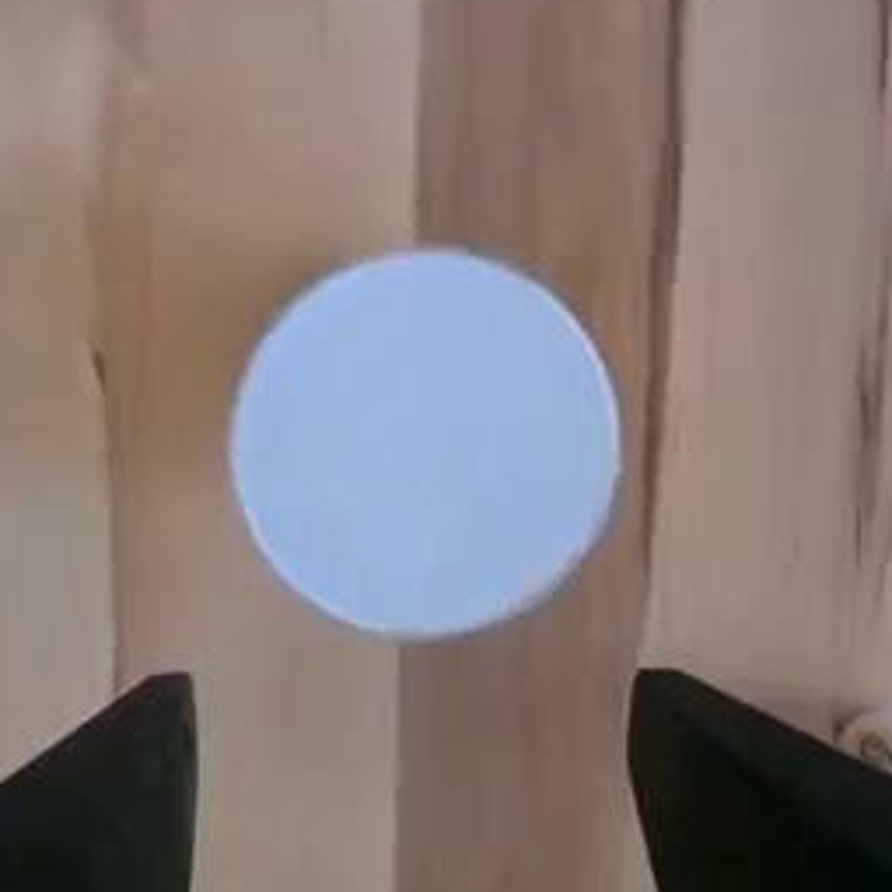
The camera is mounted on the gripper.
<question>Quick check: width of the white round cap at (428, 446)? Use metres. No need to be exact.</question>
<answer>0.04</answer>
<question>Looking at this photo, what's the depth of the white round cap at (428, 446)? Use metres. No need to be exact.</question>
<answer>0.13</answer>
